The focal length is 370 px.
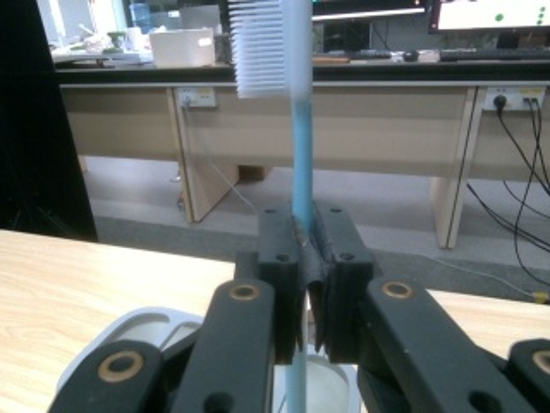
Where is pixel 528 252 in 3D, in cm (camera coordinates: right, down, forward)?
(96.8, 17.4, 144.2)

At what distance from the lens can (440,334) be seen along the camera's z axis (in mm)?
61

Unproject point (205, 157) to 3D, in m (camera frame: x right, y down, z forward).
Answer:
(-0.304, -0.213, 1.621)

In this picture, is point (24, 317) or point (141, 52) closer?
point (24, 317)

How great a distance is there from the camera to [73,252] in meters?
0.503

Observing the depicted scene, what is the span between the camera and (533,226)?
158.8 centimetres

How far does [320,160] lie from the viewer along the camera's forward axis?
1.462 meters

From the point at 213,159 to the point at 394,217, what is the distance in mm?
859

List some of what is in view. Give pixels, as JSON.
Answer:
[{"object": "light blue toothbrush", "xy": [299, 129]}]

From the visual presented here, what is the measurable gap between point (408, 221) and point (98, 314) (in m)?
1.517

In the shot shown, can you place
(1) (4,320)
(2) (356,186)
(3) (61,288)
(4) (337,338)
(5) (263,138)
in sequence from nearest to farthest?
1. (4) (337,338)
2. (1) (4,320)
3. (3) (61,288)
4. (5) (263,138)
5. (2) (356,186)

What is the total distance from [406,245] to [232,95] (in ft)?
3.005

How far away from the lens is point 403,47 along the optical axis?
5.740 feet

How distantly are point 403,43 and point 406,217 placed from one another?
0.807m

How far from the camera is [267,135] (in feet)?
4.850

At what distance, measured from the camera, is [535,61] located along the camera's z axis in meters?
0.828

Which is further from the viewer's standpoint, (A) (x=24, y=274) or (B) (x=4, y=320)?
(A) (x=24, y=274)

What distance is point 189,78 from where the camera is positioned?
100.4 centimetres
